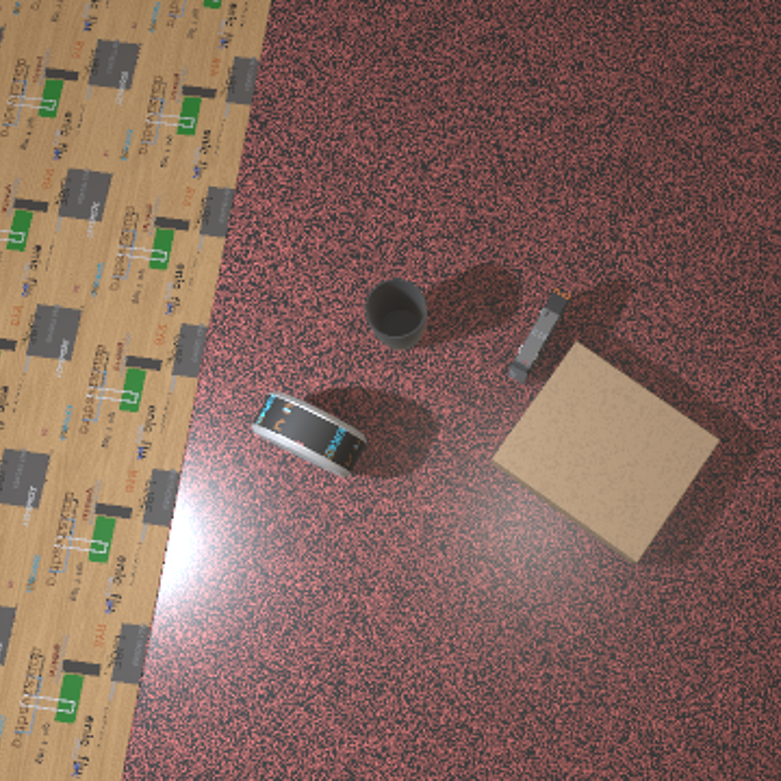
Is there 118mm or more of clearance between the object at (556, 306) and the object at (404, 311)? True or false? False
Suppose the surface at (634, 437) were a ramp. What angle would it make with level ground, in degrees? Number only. 0
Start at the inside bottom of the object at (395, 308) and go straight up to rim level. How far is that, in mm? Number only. 62
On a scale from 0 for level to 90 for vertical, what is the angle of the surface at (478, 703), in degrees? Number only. 0
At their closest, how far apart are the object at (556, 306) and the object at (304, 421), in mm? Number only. 127
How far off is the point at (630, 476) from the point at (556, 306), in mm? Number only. 144
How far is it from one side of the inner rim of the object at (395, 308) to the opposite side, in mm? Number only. 45
